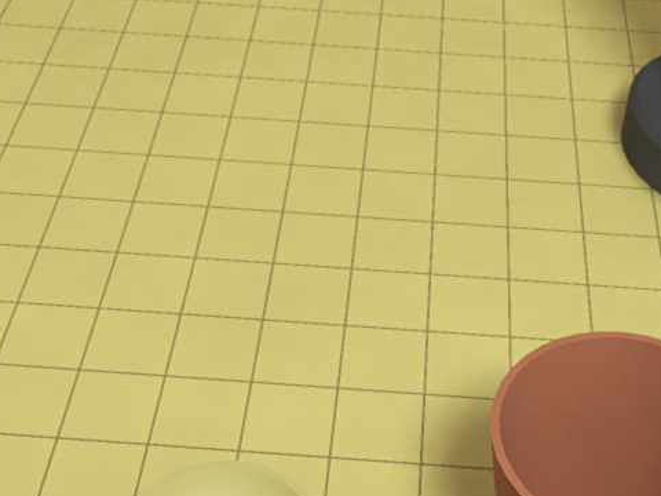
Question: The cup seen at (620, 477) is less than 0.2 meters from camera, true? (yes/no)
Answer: No.

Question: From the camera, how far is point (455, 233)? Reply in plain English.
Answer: The depth is 0.623 meters.

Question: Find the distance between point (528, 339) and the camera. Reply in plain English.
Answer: It's roughly 0.570 meters from the lens.

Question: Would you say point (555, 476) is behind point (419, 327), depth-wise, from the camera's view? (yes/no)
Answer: No.

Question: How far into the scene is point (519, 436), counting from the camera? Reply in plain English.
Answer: Point (519, 436) sits about 0.444 meters away.

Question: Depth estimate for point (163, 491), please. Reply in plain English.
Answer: Depth: 0.490 meters.

